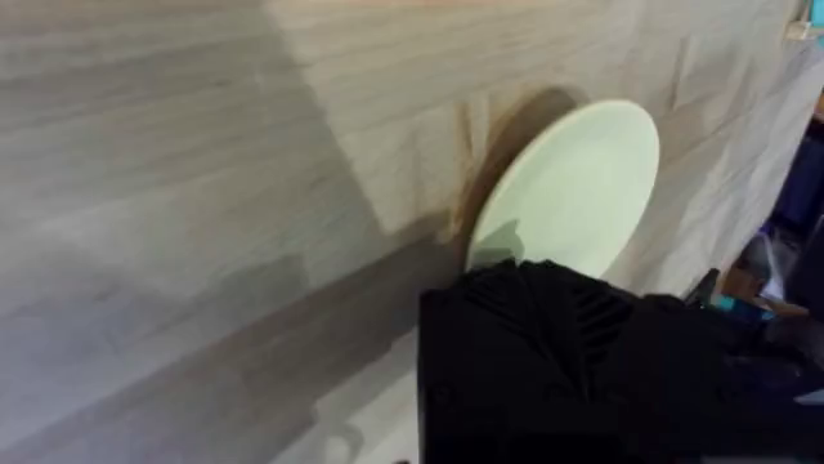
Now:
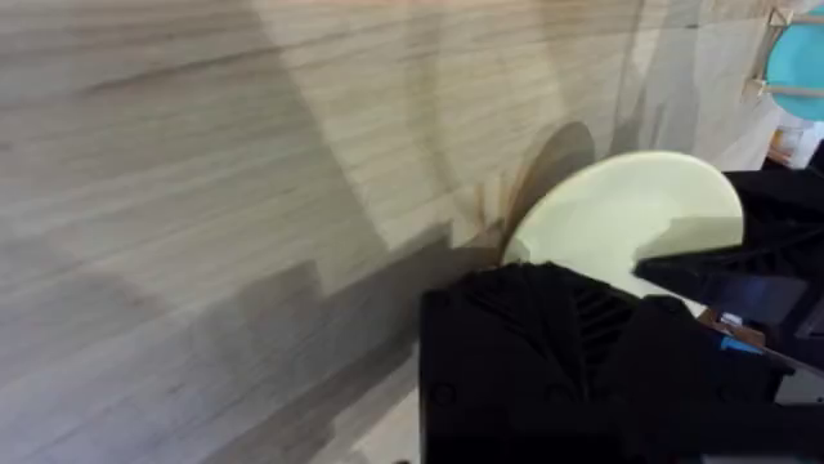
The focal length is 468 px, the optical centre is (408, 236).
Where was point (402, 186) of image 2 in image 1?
[372, 100]
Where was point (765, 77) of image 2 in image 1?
[810, 19]
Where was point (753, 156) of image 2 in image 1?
[796, 115]
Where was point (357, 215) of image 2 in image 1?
[318, 128]
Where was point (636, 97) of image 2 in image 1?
[655, 27]
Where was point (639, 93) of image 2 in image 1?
[658, 22]
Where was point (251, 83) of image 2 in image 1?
out of view
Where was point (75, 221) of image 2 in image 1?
out of view
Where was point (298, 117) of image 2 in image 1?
out of view
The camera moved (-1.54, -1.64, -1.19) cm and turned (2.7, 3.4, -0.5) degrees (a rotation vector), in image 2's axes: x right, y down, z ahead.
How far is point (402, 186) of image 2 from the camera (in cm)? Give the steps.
In image 1: (372, 100)
Lens distortion: small
Without the rotation = (372, 100) rotated by (-2.7, -3.4, 0.5) degrees = (346, 122)
Disparity in y = 122 − 186 = -64 px
Pixels from centre = 122 − 236 = -114 px
Depth = (focal length × move down − pixels from centre × move ahead) / disparity = (468 × (-1.64) − (-114) × (-1.19)) / (-64) = (-767.52 − 135.66) / (-64) = -903.18 / (-64) = 14.1 cm
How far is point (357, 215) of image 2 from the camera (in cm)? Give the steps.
In image 1: (318, 128)
Lens distortion: small
Without the rotation = (318, 128) rotated by (-2.7, -3.4, 0.5) degrees = (291, 149)
Disparity in x = 291 − 357 = -66 px
Pixels from centre = 291 − 408 = -117 px
Depth = (focal length × move right − pixels from centre × move ahead) / disparity = (468 × (-1.54) − (-117) × (-1.19)) / (-66) = (-720.72 − 139.23) / (-66) = -859.95 / (-66) = 13.0 cm
